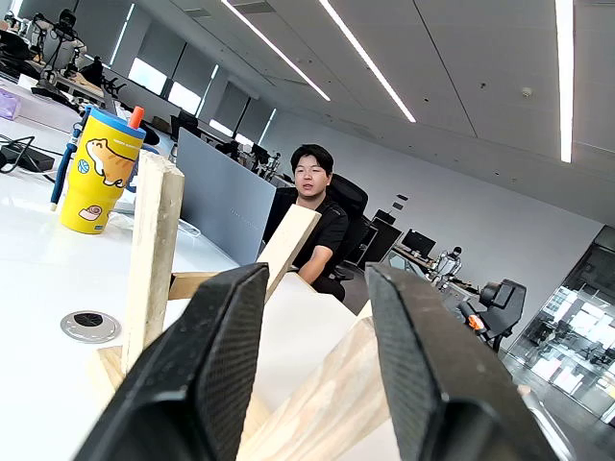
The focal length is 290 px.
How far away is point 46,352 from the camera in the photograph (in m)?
0.284

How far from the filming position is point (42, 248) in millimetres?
421

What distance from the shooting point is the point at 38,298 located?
340 millimetres

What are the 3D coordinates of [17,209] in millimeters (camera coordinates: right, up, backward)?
(-487, 68, -475)

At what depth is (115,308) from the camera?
38.8 cm

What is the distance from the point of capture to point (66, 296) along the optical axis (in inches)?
14.35

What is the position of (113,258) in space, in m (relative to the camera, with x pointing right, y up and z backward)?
(-0.334, -0.013, -0.488)

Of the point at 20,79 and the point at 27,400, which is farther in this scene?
the point at 20,79

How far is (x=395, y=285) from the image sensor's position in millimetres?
73

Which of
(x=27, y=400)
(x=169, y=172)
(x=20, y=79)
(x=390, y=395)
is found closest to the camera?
(x=390, y=395)

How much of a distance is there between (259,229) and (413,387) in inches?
24.38

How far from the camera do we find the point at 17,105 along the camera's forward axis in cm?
86.2

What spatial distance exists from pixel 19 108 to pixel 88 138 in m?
0.749

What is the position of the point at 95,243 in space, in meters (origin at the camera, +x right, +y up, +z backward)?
(-0.374, 0.013, -0.500)

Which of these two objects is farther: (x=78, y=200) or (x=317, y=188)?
(x=317, y=188)

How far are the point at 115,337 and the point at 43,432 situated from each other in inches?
5.09

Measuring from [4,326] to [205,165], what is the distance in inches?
20.16

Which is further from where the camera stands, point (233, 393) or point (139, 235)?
point (139, 235)

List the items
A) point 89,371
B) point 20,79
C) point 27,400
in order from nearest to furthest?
point 27,400 < point 89,371 < point 20,79

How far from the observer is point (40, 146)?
0.777m

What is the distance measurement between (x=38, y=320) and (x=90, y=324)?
0.047 m

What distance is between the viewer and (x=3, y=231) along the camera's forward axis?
409mm

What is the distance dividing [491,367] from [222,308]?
0.056 metres
